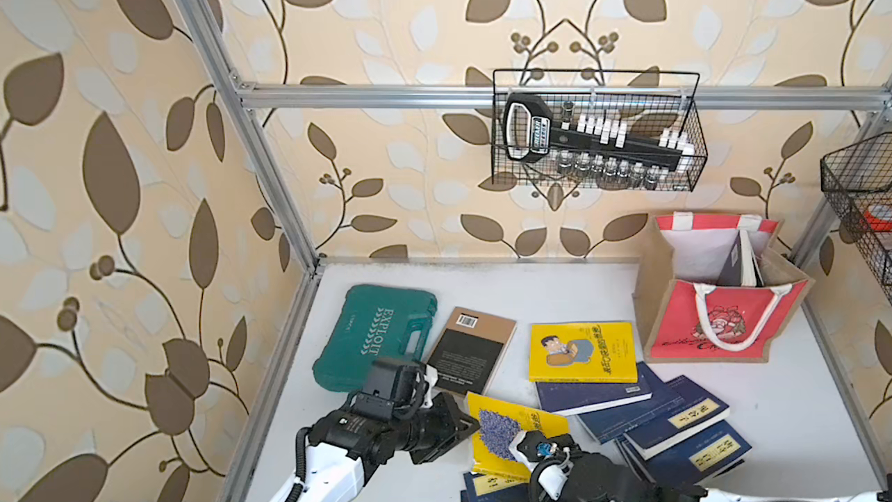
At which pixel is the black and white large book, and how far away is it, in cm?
(744, 268), 92.3 cm
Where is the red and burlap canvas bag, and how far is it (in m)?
(717, 287), 0.862 m
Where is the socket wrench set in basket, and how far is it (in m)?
(587, 151), 0.877 m
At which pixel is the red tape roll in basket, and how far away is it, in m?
(880, 217), 0.815 m
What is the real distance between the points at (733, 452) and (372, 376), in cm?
62.3
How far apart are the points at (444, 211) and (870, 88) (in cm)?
85.4
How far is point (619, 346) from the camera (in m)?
1.02
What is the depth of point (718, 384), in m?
1.01
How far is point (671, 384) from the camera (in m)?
0.99
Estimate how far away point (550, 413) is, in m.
0.93
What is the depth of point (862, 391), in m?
1.04
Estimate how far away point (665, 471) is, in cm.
86.4
